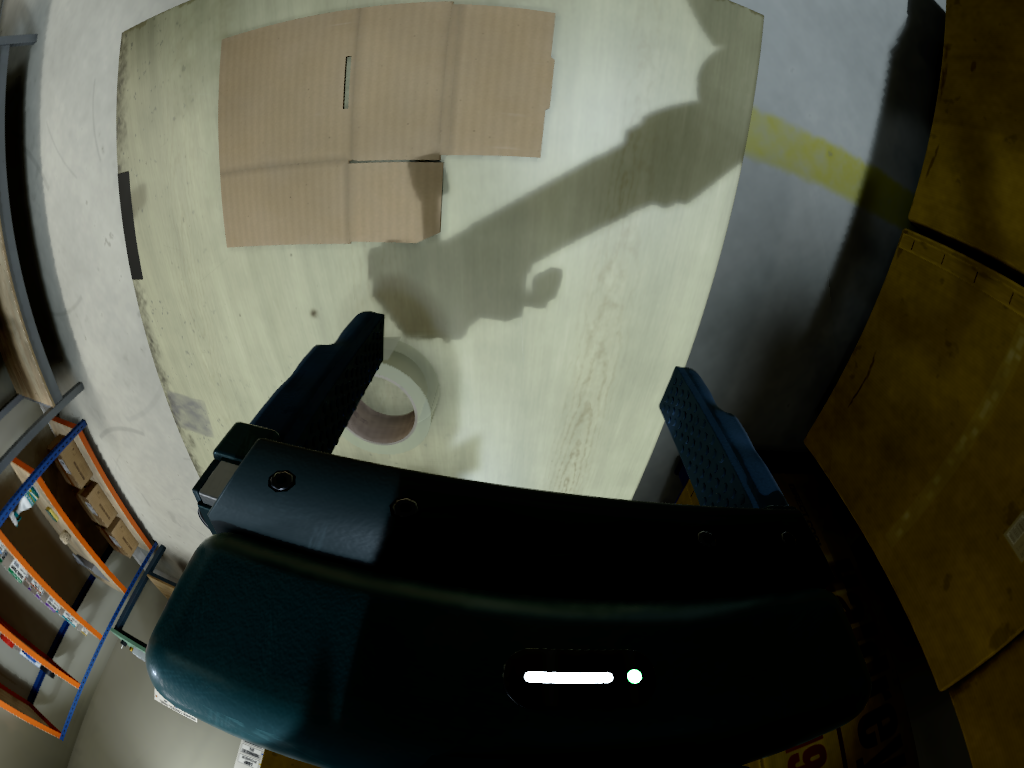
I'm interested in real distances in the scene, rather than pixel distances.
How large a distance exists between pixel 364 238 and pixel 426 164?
0.08m

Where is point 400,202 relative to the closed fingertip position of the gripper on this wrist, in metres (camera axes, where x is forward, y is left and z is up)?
(0.148, 0.097, 0.138)

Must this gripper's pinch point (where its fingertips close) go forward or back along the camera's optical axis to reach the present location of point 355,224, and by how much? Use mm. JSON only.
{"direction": "forward", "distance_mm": 157}

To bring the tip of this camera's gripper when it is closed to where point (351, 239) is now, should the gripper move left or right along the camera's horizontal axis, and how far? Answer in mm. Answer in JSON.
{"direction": "left", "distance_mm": 143}

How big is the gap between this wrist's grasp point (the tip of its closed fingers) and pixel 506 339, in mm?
219

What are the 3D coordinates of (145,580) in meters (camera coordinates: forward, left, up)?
(1.860, 2.621, -1.405)

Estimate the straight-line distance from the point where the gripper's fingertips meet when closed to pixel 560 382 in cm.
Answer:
24.2

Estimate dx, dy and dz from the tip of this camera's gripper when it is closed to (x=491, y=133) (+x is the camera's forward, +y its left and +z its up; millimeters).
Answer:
(118, 23, 181)

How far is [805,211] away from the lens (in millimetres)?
939

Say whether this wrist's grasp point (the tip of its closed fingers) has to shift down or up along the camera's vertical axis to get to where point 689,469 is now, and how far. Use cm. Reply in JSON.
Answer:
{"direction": "down", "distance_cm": 3.7}

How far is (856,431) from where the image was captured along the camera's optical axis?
964mm

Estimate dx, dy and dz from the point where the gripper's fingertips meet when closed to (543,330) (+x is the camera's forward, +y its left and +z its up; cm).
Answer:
(21.0, -2.1, 3.9)

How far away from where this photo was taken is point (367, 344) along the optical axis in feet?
0.41

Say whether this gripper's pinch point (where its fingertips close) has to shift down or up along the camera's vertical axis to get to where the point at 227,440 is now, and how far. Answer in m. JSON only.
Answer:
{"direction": "down", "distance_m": 0.020}

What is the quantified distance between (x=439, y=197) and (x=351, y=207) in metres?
0.08

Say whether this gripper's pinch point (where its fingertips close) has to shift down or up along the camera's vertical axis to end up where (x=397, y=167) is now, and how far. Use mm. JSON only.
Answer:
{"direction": "up", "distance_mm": 162}

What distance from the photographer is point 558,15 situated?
218 mm

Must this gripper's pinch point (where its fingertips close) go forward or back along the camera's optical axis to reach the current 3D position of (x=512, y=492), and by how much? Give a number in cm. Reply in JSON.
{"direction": "back", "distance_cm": 8.7}

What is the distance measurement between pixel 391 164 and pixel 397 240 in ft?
0.21

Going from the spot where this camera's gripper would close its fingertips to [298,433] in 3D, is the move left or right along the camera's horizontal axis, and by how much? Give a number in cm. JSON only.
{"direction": "left", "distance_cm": 5.5}
